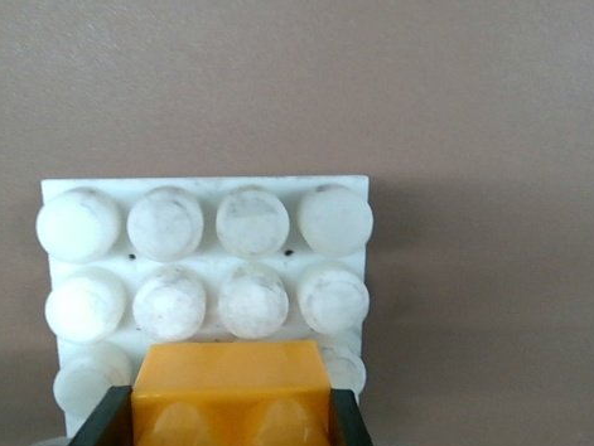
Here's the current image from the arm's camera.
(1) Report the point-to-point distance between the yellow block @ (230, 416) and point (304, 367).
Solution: 1.2 inches
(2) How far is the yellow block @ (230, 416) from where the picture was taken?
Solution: 6.0 inches
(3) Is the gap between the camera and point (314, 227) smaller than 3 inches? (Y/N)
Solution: N
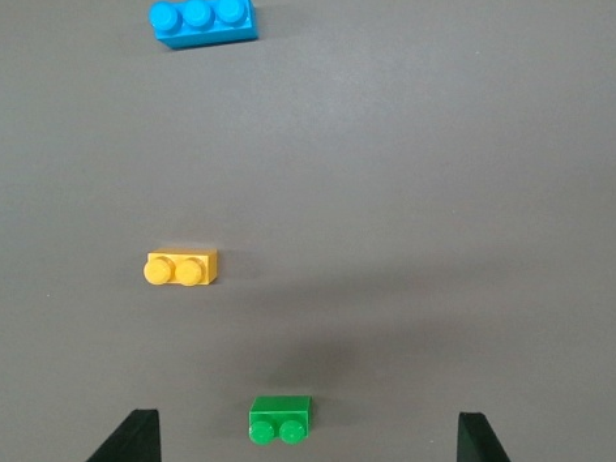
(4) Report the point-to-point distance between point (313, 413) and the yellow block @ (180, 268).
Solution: 8.9 inches
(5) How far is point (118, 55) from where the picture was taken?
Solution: 21.1 inches
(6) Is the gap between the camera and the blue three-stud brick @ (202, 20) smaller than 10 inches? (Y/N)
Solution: N
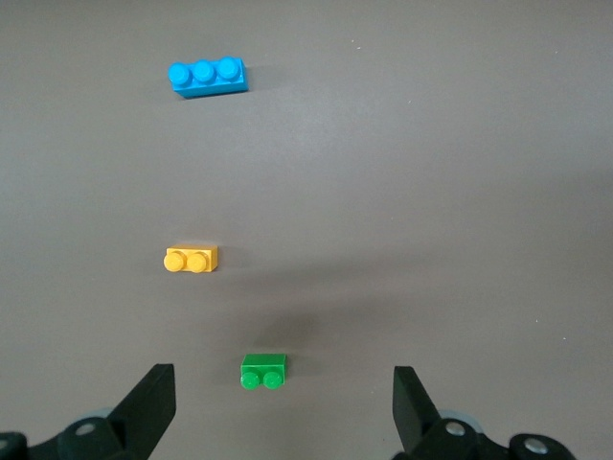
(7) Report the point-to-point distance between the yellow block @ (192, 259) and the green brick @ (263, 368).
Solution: 7.4 inches
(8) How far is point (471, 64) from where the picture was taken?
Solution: 20.1 inches
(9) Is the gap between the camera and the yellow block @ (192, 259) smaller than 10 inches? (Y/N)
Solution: N
